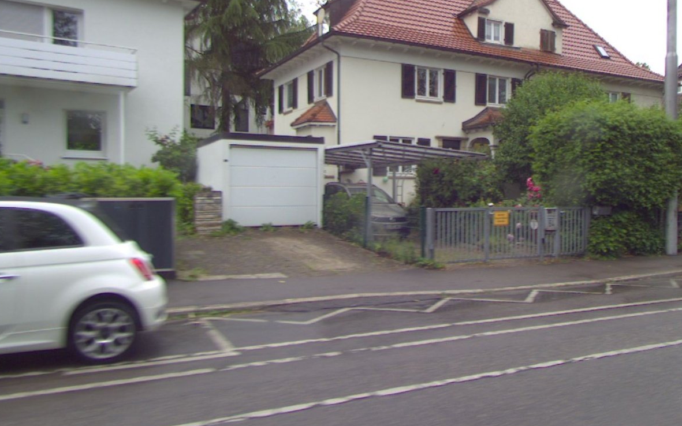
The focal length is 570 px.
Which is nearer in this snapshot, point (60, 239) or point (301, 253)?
point (60, 239)

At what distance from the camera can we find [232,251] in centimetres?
1192

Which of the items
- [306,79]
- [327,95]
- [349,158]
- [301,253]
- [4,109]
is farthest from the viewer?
[306,79]

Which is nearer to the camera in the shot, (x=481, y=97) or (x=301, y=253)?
(x=301, y=253)

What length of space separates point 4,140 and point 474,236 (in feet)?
43.0

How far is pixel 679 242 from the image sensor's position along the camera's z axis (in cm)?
1486

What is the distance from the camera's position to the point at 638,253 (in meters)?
13.6

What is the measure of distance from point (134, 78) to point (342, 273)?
36.7 ft

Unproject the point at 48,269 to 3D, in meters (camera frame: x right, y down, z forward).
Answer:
(-2.59, 0.48, 5.36)

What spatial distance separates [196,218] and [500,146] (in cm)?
1134

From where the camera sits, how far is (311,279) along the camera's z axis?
974cm

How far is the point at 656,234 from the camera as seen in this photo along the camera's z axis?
14251 millimetres

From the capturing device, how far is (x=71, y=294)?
5.37 metres

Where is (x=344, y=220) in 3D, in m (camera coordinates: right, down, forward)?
(0.11, 0.19, 14.93)

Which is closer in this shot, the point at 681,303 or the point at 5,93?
the point at 681,303

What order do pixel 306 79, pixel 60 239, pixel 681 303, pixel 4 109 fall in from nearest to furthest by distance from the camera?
1. pixel 60 239
2. pixel 681 303
3. pixel 4 109
4. pixel 306 79

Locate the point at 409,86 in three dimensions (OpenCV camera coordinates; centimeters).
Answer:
(274, -485, 2239)

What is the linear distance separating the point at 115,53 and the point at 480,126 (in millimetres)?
13458

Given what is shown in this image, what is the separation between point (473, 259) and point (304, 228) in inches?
188

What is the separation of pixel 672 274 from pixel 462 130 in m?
13.3

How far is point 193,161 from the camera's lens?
671 inches

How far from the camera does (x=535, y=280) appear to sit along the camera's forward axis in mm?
10097

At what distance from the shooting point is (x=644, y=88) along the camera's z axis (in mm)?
28384
